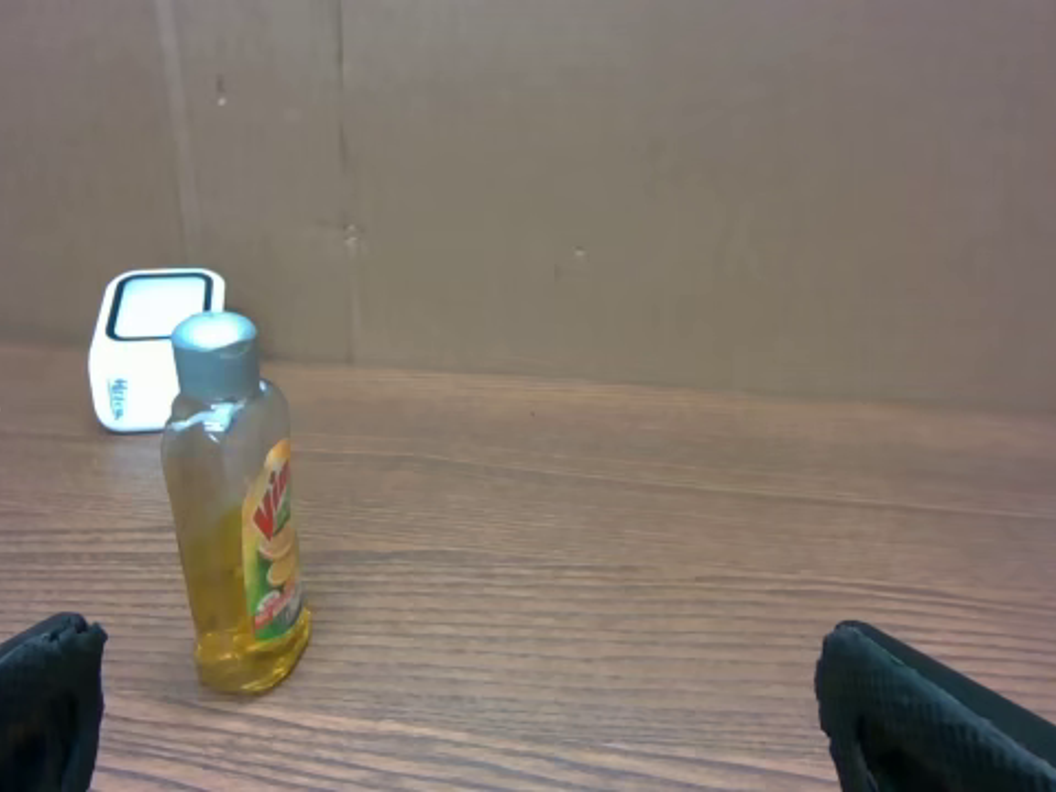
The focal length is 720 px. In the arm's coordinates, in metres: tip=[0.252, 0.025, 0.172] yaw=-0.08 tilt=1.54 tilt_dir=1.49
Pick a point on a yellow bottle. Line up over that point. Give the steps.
Yellow bottle: pixel (227, 427)
Where the gripper would land: below the image
Offset right in the image ≈ -0.094 m
Offset up in the image ≈ 0.167 m
Image right, in the arm's axes = (cos(yaw), sin(yaw)) = (cos(-0.08), sin(-0.08)) = (0.997, -0.080)
Image up, in the arm's axes = (-sin(yaw), cos(yaw)) = (0.080, 0.997)
Move = offset right × image right + offset up × image up = -0.094 × (0.997, -0.080) + 0.167 × (0.080, 0.997) = (-0.080, 0.174) m
Goal = tip + move = (0.252, 0.025) + (-0.080, 0.174) = (0.172, 0.199) m
Distance to move = √((-0.080)² + 0.174²) = 0.192 m
Lined up already (within 0.02 m)? 0.192 ≥ 0.02, so no
